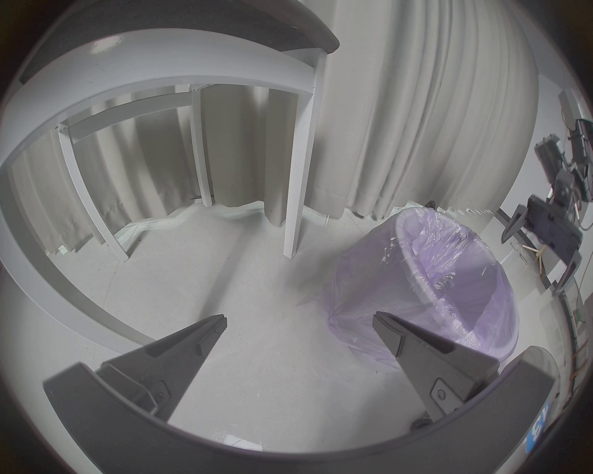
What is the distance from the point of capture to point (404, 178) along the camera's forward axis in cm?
46.4

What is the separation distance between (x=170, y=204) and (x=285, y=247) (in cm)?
41.2

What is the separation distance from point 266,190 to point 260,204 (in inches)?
5.20

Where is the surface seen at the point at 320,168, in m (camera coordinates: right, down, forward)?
(0.075, -0.206, 0.451)

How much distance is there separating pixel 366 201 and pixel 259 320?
1.605 ft

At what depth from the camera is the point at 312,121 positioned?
0.207 m

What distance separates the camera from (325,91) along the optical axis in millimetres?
315

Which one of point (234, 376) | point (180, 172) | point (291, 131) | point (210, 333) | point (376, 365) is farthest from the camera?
point (180, 172)

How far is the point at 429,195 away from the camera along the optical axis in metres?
0.658

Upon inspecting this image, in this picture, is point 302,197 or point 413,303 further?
point 302,197

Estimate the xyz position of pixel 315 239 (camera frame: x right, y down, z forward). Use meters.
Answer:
(0.061, 0.007, 0.477)

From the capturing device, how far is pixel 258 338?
0.265 m

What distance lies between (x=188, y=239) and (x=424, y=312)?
0.539m

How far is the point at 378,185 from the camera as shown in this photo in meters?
0.477

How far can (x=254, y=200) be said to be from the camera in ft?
1.767

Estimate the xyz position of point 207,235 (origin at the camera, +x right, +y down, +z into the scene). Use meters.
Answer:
(-0.261, -0.007, 0.443)

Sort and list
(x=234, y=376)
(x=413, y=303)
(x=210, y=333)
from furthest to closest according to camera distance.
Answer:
(x=234, y=376) → (x=413, y=303) → (x=210, y=333)

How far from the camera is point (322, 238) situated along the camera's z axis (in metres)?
0.485

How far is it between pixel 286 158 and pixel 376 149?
0.280 m

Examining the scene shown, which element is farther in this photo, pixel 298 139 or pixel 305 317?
pixel 305 317

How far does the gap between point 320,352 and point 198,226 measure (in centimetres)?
48.5

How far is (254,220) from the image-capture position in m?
0.514

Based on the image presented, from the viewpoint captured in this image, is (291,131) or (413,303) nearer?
(413,303)
